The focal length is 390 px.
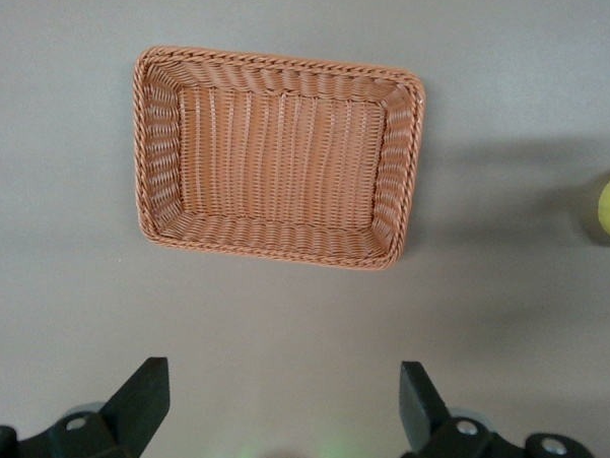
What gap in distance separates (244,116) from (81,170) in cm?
24.9

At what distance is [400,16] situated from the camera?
1.599ft

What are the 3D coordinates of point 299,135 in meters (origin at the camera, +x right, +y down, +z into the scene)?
(-0.007, -0.124, 0.527)

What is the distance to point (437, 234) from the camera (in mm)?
553

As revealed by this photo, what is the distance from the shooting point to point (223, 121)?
0.53 m

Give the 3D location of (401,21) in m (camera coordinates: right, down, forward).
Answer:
(0.120, -0.258, 0.489)

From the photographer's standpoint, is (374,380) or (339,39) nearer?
(339,39)

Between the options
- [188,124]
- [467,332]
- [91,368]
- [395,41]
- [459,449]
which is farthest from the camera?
[91,368]

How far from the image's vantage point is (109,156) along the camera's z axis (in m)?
0.55

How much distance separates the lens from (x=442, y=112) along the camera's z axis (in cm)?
51.2

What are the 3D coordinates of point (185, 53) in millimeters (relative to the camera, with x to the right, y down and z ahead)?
(-138, -203, 456)

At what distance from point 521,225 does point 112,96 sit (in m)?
0.59

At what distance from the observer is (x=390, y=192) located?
20.09 inches

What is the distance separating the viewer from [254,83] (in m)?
0.50

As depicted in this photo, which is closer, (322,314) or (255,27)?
(255,27)

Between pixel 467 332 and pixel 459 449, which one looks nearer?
pixel 459 449

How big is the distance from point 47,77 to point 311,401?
61.0cm

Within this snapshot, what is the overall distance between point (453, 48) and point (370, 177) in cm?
19.0

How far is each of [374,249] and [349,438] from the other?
34.6 centimetres

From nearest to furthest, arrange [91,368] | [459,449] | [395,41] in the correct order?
[459,449] < [395,41] < [91,368]

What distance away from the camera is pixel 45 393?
0.66 m

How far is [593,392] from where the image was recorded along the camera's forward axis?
599 mm

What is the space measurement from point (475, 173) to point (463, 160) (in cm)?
2.4
